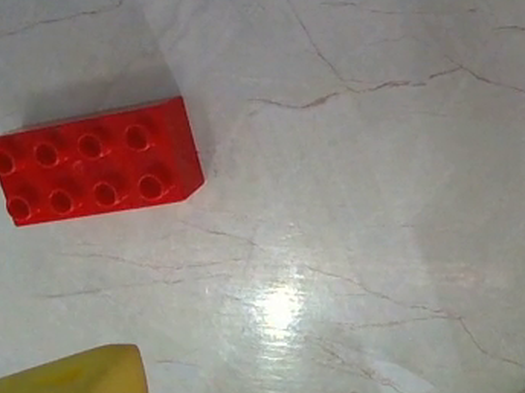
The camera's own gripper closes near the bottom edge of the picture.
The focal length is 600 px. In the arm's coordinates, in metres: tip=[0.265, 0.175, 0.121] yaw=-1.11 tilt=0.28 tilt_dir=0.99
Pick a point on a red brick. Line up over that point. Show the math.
Red brick: at (95, 163)
Going straight down, the gripper lands at: (382, 183)
Offset right in the image ≈ -0.090 m
Offset up in the image ≈ 0.010 m
Image right, in the arm's axes = (cos(yaw), sin(yaw)) = (cos(-1.11), sin(-1.11)) = (0.445, -0.896)
Image up, in the arm's axes = (-sin(yaw), cos(yaw)) = (0.896, 0.445)
Move = offset right × image right + offset up × image up = -0.090 × (0.445, -0.896) + 0.010 × (0.896, 0.445) = (-0.031, 0.085) m
Target = tip + move = (0.265, 0.175) + (-0.031, 0.085) = (0.234, 0.260) m
Length of the move = √((-0.031)² + 0.085²) = 0.090 m
Lined up before the move (within 0.02 m)? 0.090 ≥ 0.02, so no
